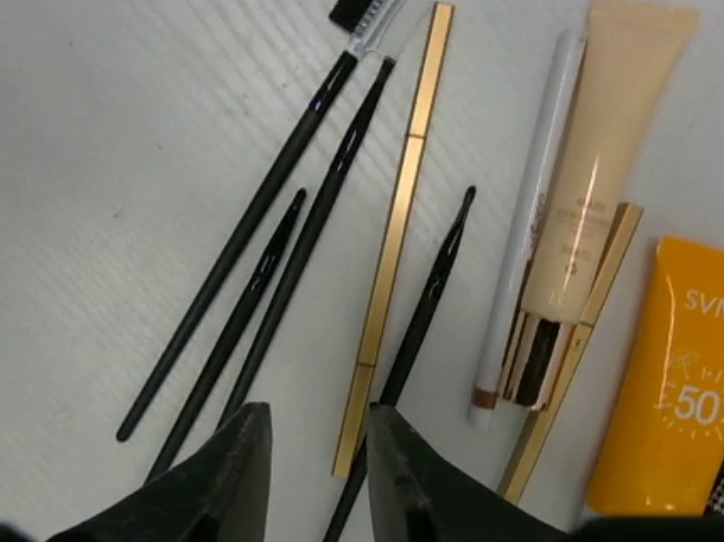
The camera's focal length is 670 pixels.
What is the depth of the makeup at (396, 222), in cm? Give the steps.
Physical size ≈ 15.1 cm
Opposite edges: (340, 476), (445, 3)
Size in pixels = √((445 - 340)² + (476 - 3)²) = 485 px
Distance = focal length × physical size / size in pixels = 670 × 15.1 / 485 = 20.9 cm
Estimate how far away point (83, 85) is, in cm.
20.7
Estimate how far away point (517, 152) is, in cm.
20.6
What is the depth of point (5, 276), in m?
0.217
